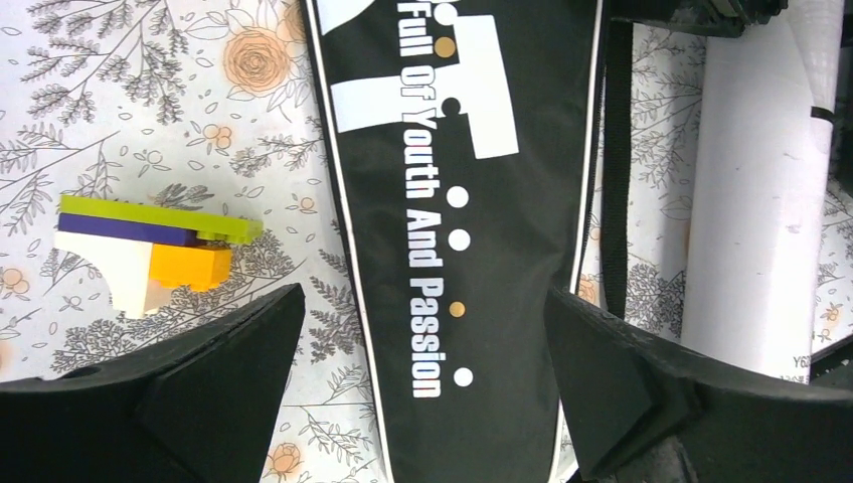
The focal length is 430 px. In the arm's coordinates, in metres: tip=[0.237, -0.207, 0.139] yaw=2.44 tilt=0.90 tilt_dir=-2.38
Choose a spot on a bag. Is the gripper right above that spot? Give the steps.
Bag: pixel (460, 81)
Where the gripper would land: (402, 282)
Gap right in the picture ≈ 0.031 m
Gap up in the picture ≈ 0.114 m
Picture right, in the arm's axes = (cos(yaw), sin(yaw)) = (cos(2.44), sin(2.44)) = (-0.764, 0.645)
Picture up, in the arm's axes = (-sin(yaw), cos(yaw)) = (-0.645, -0.764)
Move = gap right × picture right + gap up × picture up = 0.031 × (-0.764, 0.645) + 0.114 × (-0.645, -0.764) = (-0.097, -0.067) m
Goal = tip + move = (0.237, -0.207) + (-0.097, -0.067) = (0.140, -0.274) m
Distance to move = √((-0.097)² + (-0.067)²) = 0.118 m
Lined up (within 0.02 m)? 0.118 ≥ 0.02, so no
